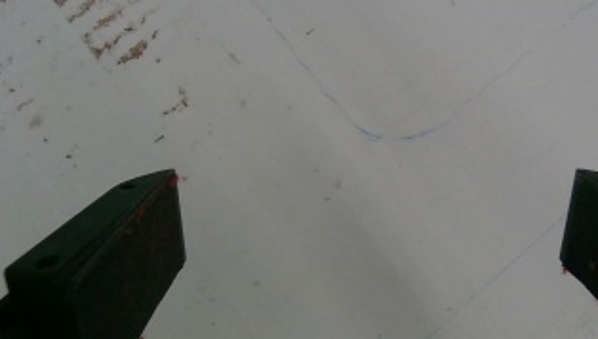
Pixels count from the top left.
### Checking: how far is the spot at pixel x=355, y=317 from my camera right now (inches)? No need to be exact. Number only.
7

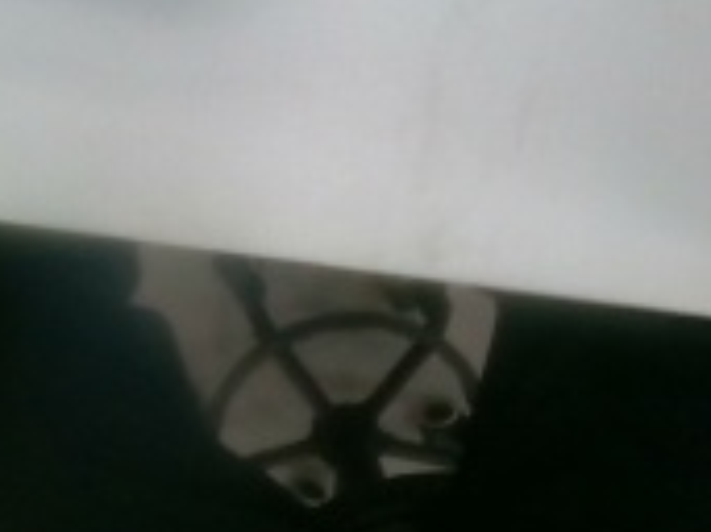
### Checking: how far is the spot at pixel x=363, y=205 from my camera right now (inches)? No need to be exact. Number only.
13

